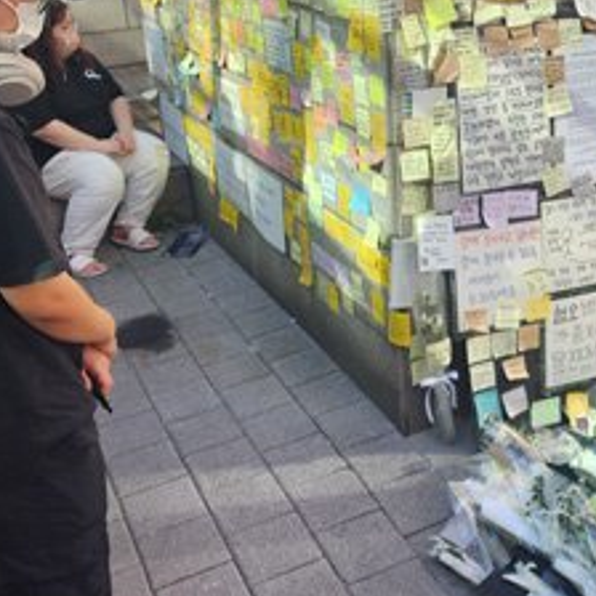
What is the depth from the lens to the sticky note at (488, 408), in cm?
340.0
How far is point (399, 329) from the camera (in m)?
3.309
